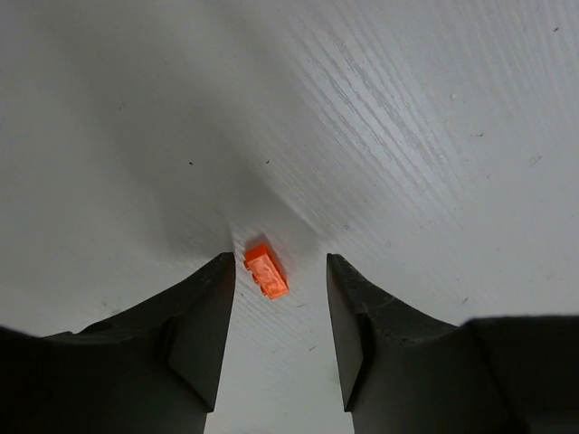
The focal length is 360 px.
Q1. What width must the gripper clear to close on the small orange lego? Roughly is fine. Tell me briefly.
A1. Somewhere near 12 millimeters.

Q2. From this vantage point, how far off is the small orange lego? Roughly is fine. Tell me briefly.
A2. I'd estimate 149 millimeters.

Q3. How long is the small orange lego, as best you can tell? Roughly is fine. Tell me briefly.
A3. Looks like 25 millimeters.

